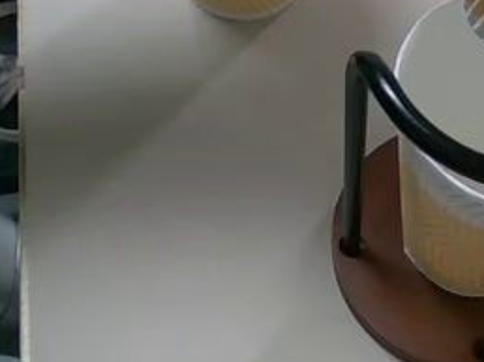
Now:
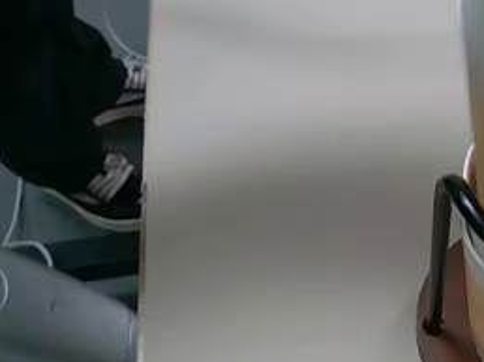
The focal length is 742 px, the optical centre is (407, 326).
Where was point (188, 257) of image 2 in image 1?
[59, 165]
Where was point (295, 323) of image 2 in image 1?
[190, 242]
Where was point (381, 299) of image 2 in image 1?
[292, 213]
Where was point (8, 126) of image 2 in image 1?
out of view
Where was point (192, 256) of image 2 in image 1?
[64, 162]
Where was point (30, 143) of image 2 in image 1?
out of view
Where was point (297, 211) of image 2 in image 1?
[191, 109]
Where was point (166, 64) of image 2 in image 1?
out of view
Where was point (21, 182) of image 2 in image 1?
out of view
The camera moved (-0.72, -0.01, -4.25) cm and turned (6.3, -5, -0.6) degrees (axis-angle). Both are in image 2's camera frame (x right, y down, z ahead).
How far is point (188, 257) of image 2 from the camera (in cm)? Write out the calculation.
Same point in image 1: (59, 165)
Lens distortion: small
Without the rotation = (59, 165) rotated by (-6.3, 5, 0.6) degrees = (141, 250)
Shift in x = 141 − 188 = -47 px
Pixels from centre = 141 − 407 = -266 px
Depth = (focal length × move right − pixels from centre × move ahead) ÷ shift = (742 × (-0.72) − (-266) × (-4.25)) ÷ (-47) = (-534.24 − 1130.5) ÷ (-47) = -1664.74 ÷ (-47) = 35.4 cm
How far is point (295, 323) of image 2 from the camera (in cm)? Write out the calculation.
Same point in image 1: (190, 242)
Lens distortion: small
Without the rotation = (190, 242) rotated by (-6.3, 5, 0.6) degrees = (260, 323)
Shift in x = 260 − 295 = -35 px
Pixels from centre = 260 − 407 = -147 px
Depth = (focal length × move right − pixels from centre × move ahead) ÷ shift = (742 × (-0.72) − (-147) × (-4.25)) ÷ (-35) = (-534.24 − 624.75) ÷ (-35) = -1158.99 ÷ (-35) = 33.1 cm
